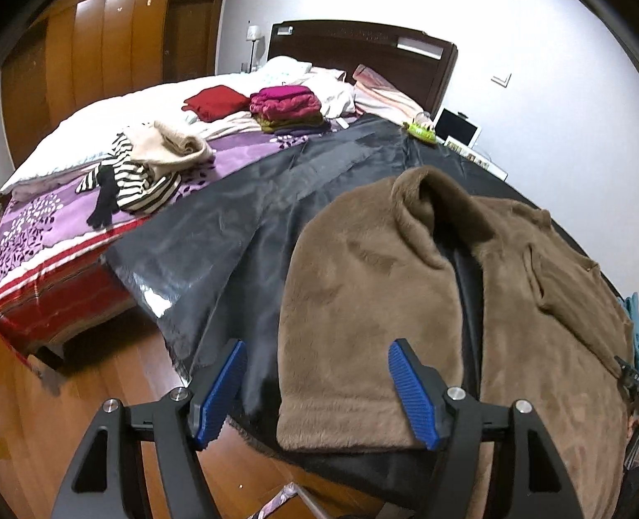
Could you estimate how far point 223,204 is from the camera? Approximately 22.9 cm
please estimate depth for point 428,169 Approximately 20.6 cm
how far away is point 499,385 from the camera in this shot Approximately 13.7 cm
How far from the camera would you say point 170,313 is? Approximately 14.4 cm
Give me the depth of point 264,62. Approximately 186.2 cm
